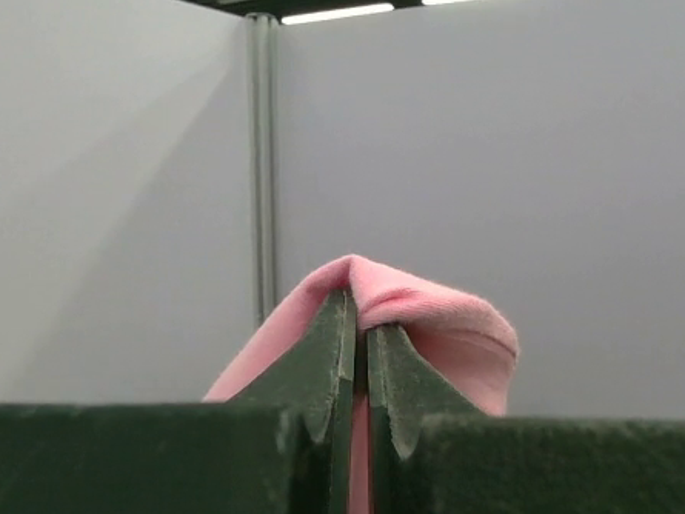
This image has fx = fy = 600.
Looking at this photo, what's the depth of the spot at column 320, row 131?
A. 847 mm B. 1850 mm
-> A. 847 mm
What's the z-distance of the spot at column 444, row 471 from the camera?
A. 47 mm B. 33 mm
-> B. 33 mm
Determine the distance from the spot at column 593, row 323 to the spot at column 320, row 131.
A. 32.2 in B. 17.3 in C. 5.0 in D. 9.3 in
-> B. 17.3 in
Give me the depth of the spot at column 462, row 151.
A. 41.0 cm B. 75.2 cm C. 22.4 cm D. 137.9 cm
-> B. 75.2 cm
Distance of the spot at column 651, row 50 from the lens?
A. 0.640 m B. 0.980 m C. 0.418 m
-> A. 0.640 m
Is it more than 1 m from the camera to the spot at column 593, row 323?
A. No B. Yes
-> A. No
